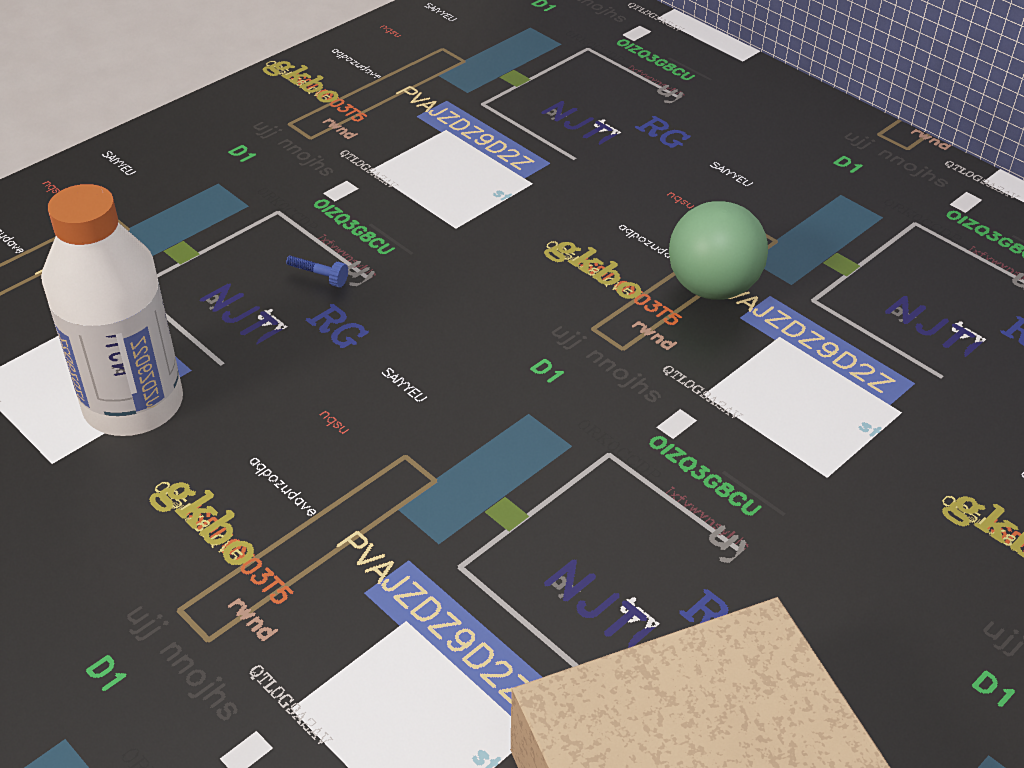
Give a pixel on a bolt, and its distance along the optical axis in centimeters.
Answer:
[332, 272], 79.0 centimeters

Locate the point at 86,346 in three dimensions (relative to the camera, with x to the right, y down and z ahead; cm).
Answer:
(-21.0, -1.9, 66.7)

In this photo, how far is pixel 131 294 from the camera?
2.148 ft

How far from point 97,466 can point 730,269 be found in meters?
0.358

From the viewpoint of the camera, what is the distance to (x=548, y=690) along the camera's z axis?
54.8cm

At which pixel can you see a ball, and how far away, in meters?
(718,250), 0.755 meters

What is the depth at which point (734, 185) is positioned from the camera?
0.875 metres

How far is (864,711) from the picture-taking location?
601 mm

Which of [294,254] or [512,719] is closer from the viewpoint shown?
[512,719]

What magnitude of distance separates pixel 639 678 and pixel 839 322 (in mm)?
310

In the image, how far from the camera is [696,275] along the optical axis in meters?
0.765

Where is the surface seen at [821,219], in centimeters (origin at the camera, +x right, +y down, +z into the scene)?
(19.5, -10.4, 85.1)

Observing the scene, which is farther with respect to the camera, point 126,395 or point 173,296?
point 173,296

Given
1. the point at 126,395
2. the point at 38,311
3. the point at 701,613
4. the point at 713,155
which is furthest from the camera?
the point at 713,155

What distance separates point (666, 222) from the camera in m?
0.847

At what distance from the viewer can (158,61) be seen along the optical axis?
2.611m

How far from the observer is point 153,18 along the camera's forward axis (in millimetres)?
2724

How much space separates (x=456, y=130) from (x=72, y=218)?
344 mm
